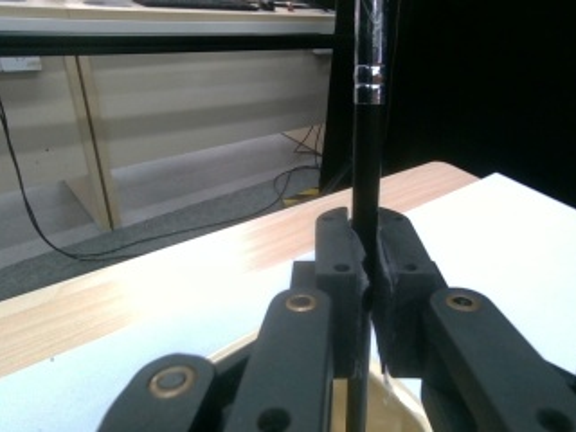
- Need depth of the spot at pixel (130,144) from the camera. In cm, please. Number only.
= 135.9
- Is the spot at pixel (393,400) farther from the camera than the spot at pixel (90,303), or is it the other way around?
= spot at pixel (90,303)
- Quick one: depth of the spot at pixel (24,96), in cm? Number only.
= 109.5
- Check which of the spot at pixel (315,108) and the spot at pixel (103,35) is farther from the camera.
= spot at pixel (315,108)
- What distance is the spot at pixel (94,152) from the camera at, in cm? Number only.
= 128.0
- Between the spot at pixel (315,108) and the spot at pixel (94,152), how far is it, in cm? Number only.
= 98.1
- Estimate how far the spot at pixel (130,144) lies from the spot at pixel (103,35) in the physical scene. In cm, please. Number only.
= 58.3
